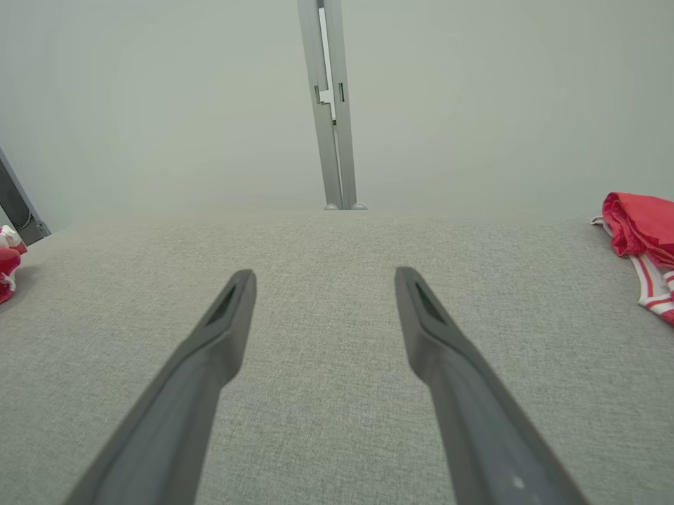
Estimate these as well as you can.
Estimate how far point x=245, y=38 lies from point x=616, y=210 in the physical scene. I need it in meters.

0.693 m.

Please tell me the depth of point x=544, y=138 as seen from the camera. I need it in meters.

0.677 m.

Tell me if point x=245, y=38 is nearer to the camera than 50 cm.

No.

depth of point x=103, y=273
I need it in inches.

15.7 in.

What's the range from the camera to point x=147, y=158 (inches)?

34.8 in.

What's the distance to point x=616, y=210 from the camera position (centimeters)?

35.9 cm.

